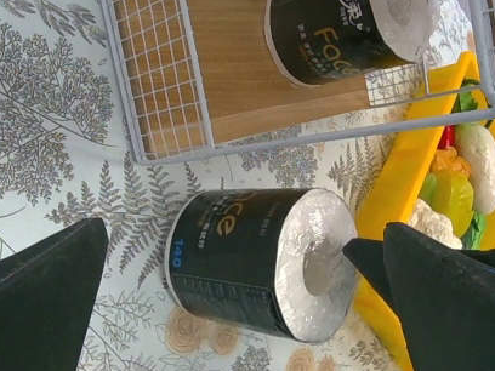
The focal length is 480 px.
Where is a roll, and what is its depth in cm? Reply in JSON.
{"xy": [255, 261], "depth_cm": 28.6}
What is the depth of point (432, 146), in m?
0.521
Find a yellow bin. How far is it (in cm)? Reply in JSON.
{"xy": [393, 195], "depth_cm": 50.2}
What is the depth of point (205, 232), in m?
0.319
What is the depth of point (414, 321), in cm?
12.4
